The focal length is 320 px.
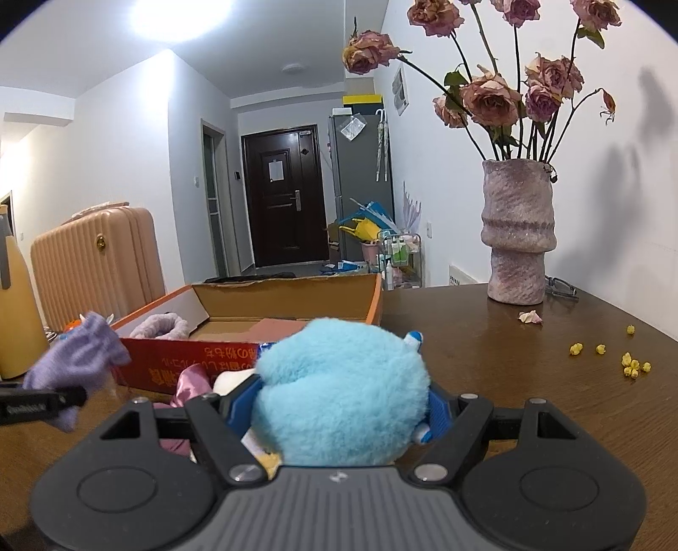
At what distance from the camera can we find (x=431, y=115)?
4.581ft

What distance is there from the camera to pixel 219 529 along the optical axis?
0.039m

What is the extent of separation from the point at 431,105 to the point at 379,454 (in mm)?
1736

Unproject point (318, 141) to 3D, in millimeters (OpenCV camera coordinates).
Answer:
(-321, -2453, 4283)

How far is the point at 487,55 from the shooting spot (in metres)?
0.693

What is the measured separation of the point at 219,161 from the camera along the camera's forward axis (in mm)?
3662

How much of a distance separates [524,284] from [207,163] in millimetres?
3878

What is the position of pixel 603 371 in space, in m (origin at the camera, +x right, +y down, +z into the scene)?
(0.299, 0.074, 0.258)

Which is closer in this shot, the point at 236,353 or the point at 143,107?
the point at 236,353

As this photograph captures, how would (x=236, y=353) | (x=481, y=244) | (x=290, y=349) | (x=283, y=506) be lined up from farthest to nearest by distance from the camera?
(x=481, y=244), (x=236, y=353), (x=290, y=349), (x=283, y=506)

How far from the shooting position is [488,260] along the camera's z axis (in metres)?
1.051

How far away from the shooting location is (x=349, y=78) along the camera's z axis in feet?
10.066

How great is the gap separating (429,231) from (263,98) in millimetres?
3661

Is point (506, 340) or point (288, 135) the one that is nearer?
point (506, 340)

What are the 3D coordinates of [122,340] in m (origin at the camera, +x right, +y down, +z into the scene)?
(-0.246, 0.040, 0.295)

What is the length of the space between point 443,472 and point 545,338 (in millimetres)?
388

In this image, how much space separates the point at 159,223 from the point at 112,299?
8.040 ft

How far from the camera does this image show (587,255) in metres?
0.496

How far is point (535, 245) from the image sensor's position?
16.47 inches

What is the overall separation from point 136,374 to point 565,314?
615mm

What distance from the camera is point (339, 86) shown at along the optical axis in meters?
3.771

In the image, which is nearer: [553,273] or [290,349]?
[290,349]

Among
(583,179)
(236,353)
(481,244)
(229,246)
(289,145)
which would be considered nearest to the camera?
(236,353)
